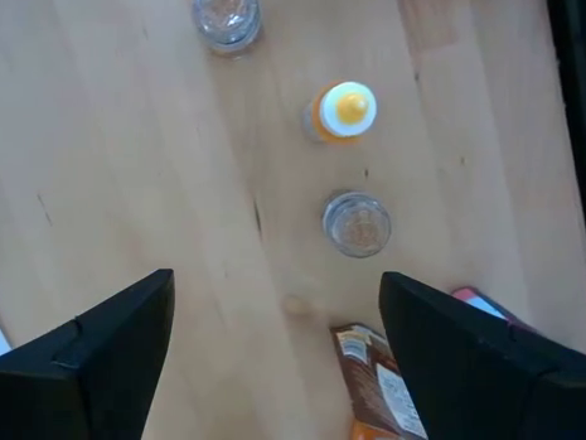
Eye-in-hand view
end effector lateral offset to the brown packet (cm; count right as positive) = 7.3
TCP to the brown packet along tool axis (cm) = 7.8
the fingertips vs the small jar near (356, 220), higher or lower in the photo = lower
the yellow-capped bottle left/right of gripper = right
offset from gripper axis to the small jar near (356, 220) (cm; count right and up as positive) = (6.3, -3.3)
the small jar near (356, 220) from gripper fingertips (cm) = 15.9
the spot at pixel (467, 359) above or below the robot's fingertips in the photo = below
